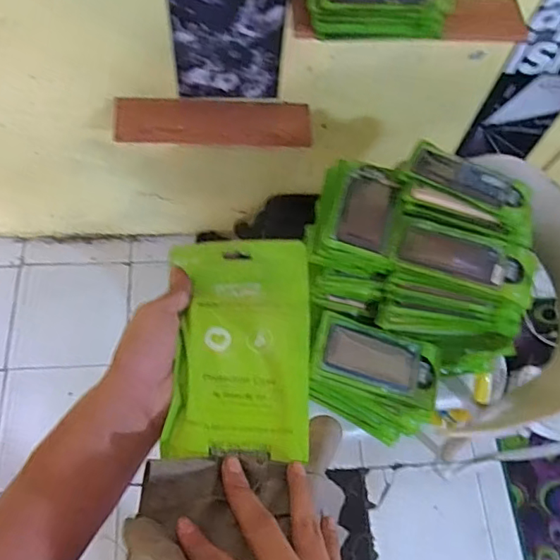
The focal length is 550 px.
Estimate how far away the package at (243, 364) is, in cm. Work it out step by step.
Edges: (236, 240), (231, 452)
Physical size ≈ 16.0 cm
Apparent size = √((236 − 231)² + (452 − 240)²) = 212 px
Depth = focal length × physical size ÷ apparent size = 550 × 16.0 ÷ 212 = 41.5 cm
